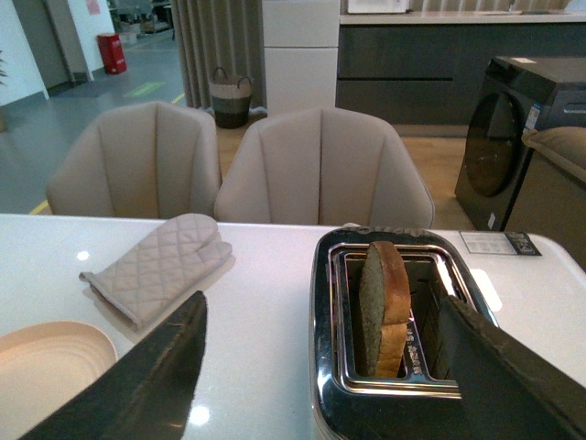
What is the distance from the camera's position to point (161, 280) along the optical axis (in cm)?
58.1

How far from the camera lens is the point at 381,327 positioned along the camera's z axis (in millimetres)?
277

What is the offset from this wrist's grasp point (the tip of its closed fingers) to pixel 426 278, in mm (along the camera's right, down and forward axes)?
(136, 36, 291)

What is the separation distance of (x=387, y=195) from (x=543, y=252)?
0.335 m

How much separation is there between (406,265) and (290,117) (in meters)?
0.581

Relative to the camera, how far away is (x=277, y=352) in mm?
507

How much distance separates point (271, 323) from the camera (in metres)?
0.550

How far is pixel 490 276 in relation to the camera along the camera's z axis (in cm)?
63.9

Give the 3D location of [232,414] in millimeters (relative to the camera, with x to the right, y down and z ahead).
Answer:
(-73, 227, 432)

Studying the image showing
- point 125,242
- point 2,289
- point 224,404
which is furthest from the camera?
point 125,242

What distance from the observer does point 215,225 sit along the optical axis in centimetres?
73.2

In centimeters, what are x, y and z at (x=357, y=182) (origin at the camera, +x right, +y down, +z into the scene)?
(15.9, -10.2, 90.2)

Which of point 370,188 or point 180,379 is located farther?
point 370,188

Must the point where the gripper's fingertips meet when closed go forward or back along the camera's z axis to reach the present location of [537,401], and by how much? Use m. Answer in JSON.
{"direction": "back", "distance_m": 0.033}

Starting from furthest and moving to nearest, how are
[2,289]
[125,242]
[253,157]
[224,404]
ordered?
1. [253,157]
2. [125,242]
3. [2,289]
4. [224,404]

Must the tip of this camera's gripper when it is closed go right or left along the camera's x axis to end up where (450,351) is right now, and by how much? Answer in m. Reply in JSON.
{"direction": "right", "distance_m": 0.035}

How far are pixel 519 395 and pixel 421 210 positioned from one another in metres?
0.787

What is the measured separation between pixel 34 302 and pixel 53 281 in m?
0.048

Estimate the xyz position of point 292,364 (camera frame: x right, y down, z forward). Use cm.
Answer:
(-0.1, 18.9, 49.2)

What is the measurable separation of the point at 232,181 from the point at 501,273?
0.577 meters

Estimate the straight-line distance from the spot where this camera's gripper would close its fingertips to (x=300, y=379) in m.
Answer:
0.413

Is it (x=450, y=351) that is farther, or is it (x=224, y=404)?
(x=224, y=404)

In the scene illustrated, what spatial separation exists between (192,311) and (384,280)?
215mm

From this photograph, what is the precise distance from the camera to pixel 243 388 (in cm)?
46.1

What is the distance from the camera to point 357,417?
23.7cm

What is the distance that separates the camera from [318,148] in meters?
0.894

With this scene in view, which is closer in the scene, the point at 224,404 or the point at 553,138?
the point at 224,404
